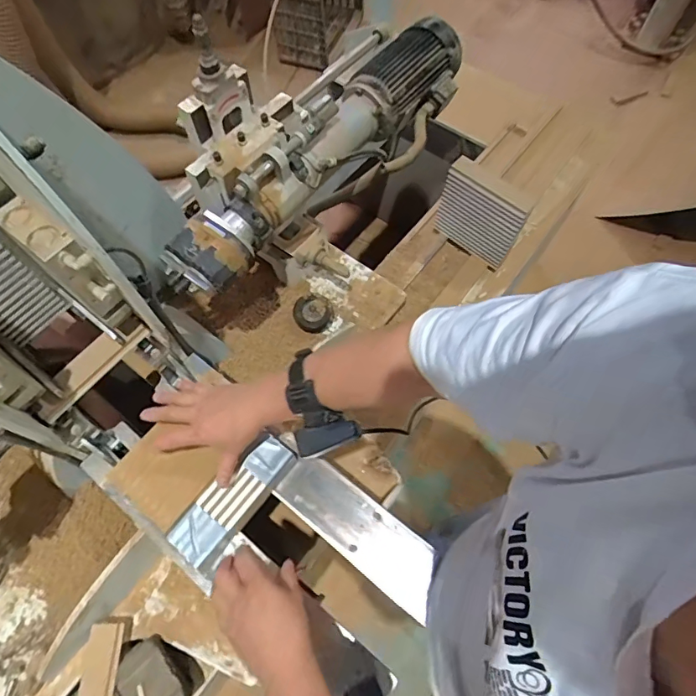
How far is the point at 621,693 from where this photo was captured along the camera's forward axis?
0.724ft

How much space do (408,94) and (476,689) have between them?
0.864 m

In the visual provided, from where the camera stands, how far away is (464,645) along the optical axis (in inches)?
17.45

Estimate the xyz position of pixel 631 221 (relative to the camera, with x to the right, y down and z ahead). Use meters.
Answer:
(1.035, -0.460, 1.704)

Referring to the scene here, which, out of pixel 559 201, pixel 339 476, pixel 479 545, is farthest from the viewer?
pixel 559 201

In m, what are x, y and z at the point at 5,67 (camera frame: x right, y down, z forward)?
(-0.404, -0.331, 0.551)

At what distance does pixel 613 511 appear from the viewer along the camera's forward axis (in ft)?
0.778

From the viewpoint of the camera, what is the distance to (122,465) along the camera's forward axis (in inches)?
23.25

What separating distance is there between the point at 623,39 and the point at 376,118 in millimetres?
2019

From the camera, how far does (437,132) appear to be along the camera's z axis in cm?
127.8

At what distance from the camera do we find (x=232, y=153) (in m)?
0.739

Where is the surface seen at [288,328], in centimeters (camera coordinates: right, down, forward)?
(-11.8, -3.9, 91.8)

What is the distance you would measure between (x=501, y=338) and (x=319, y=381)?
0.673 feet

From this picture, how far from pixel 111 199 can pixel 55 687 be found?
73.8 cm

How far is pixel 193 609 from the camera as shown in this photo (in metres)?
0.723

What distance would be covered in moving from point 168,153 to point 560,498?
209.7cm

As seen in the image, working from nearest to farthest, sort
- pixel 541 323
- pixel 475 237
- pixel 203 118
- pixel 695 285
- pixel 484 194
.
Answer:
1. pixel 695 285
2. pixel 541 323
3. pixel 203 118
4. pixel 484 194
5. pixel 475 237

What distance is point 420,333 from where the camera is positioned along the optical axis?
1.366 feet

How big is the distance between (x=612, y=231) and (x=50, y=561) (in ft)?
6.280

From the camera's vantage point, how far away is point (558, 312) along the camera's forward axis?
30.4cm

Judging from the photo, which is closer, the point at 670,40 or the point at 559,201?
the point at 559,201

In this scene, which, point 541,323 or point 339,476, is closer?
point 541,323

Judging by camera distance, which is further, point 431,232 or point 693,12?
point 693,12
